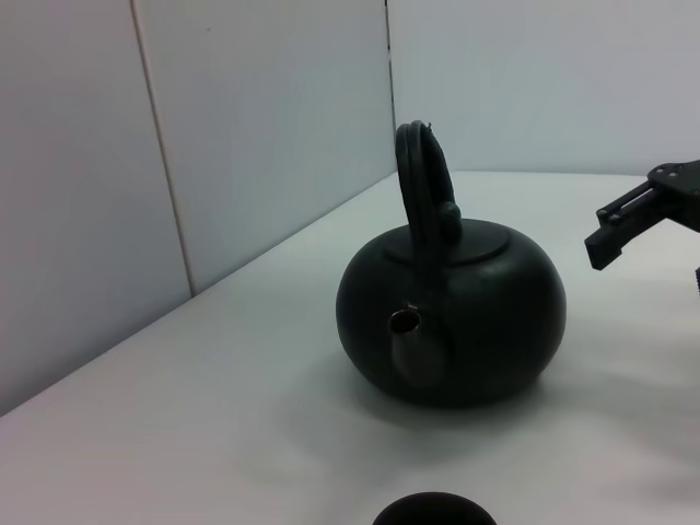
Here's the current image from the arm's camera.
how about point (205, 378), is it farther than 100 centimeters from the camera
no

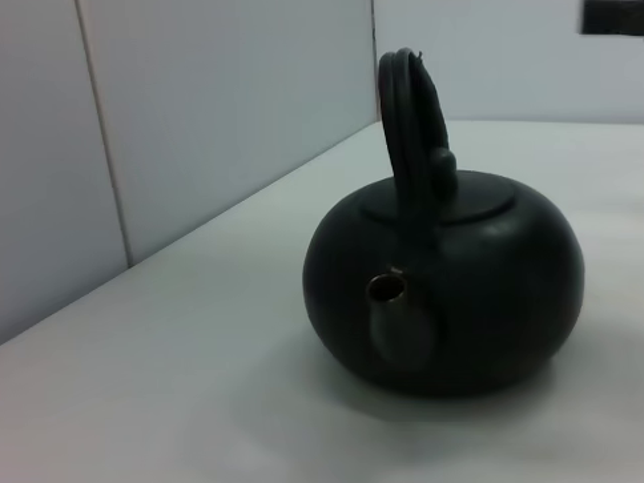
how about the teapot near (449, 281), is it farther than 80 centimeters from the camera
no

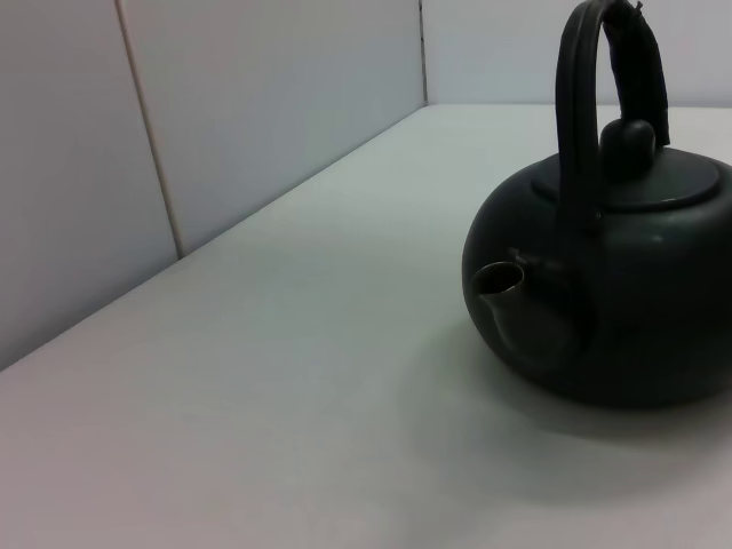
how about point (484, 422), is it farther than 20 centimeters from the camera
yes

